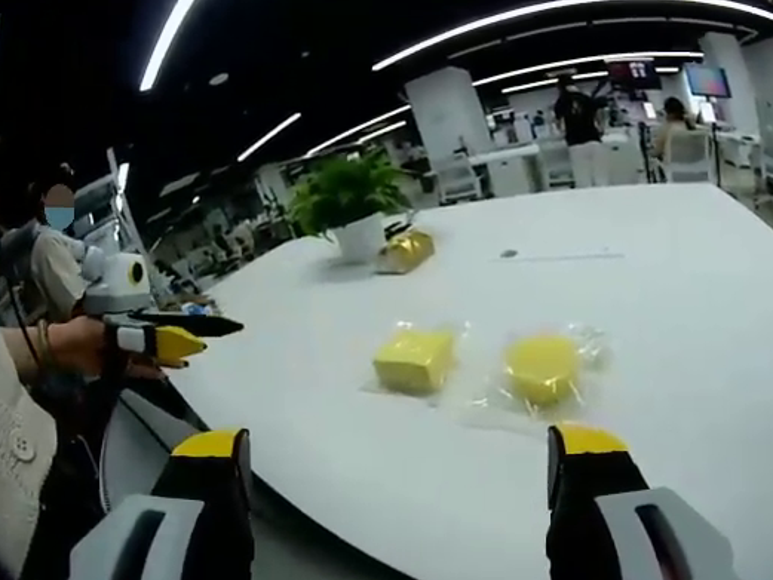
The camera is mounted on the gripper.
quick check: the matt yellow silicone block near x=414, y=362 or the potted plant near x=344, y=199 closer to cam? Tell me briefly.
The matt yellow silicone block, I think.
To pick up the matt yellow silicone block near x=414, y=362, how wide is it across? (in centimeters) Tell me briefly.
Roughly 9.8 cm.
